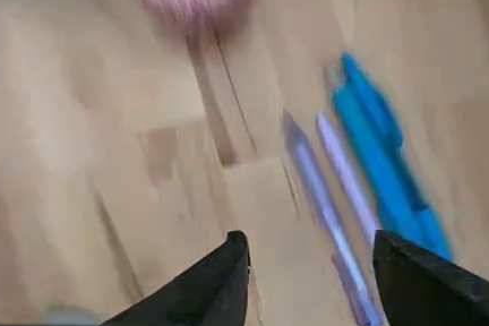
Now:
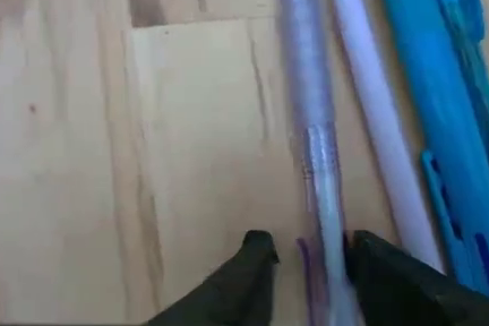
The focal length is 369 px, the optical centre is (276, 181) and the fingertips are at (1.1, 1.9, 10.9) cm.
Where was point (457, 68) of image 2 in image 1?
[391, 168]
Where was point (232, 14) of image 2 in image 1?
[272, 154]
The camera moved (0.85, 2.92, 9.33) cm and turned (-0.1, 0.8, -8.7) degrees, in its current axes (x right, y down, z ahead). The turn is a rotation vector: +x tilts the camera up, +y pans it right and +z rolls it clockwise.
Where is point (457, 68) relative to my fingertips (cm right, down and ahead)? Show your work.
Match in image 1: (391, 168)
Lens distortion: small
Corrected for the turn = (391, 168) rotated by (0.1, -0.8, 8.7) degrees = (386, 184)
Parallax in y = 184 - 68 = 116 px
Pixels from centre = 184 - 181 = 3 px
Depth = (focal length * move down - pixels from centre * move ahead) / parallax = (369 * 2.92 - 3 * 9.33) / 116 = (1077.48 - 27.99) / 116 = 1049.49 / 116 = 9.0 cm
Right of the camera = (x - centre x) * depth / focal length = (457 - 276) * 9.0 / 369 = 4.4 cm
Down from the camera = (y - centre y) * depth / focal length = (68 - 181) * 9.0 / 369 = -2.8 cm
Offset = (right, down, depth) - fingertips = (4.4, -2.8, 9.0) - (1.1, 1.9, 10.9) = (3.3, -4.7, -1.9) cm
Would closing now pinch that exact spot? no
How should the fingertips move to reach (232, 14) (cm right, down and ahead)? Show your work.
Match in image 1: (272, 154)
Lens distortion: small
Corrected for the turn = (272, 154) rotated by (0.1, -0.8, 8.7) degrees = (271, 153)
Parallax in y = 153 - 14 = 139 px
Pixels from centre = 153 - 181 = -28 px
Depth = (focal length * move down - pixels from centre * move ahead) / parallax = (369 * 2.92 - (-28) * 9.33) / 139 = (1077.48 - (-261.24)) / 139 = 1338.72 / 139 = 9.6 cm
Right of the camera = (x - centre x) * depth / focal length = (232 - 276) * 9.6 / 369 = -1.1 cm
Down from the camera = (y - centre y) * depth / focal length = (14 - 181) * 9.6 / 369 = -4.3 cm
Offset = (right, down, depth) - fingertips = (-1.1, -4.3, 9.6) - (1.1, 1.9, 10.9) = (-2.2, -6.2, -1.3) cm
Would closing now pinch that exact spot? no
